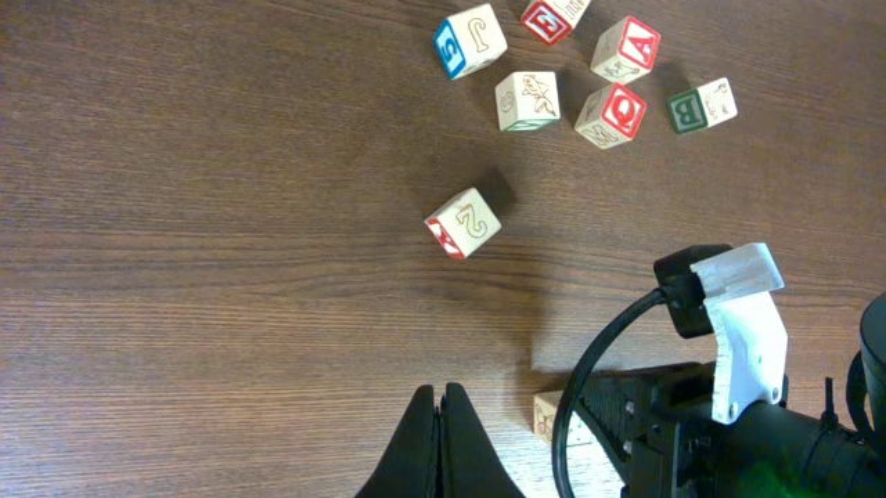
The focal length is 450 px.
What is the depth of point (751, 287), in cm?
19.1
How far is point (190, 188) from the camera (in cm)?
25.0
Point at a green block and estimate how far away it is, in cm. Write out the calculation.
Position in the image: (684, 104)
Opposite edges: (680, 95), (692, 130)
Size in the image = √((692 - 680)² + (130 - 95)²) = 37 px
True size ≈ 2.8 cm
Depth = focal length × true size / size in the image = 450 × 2.8 / 37 = 34.1 cm
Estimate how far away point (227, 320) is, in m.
0.254
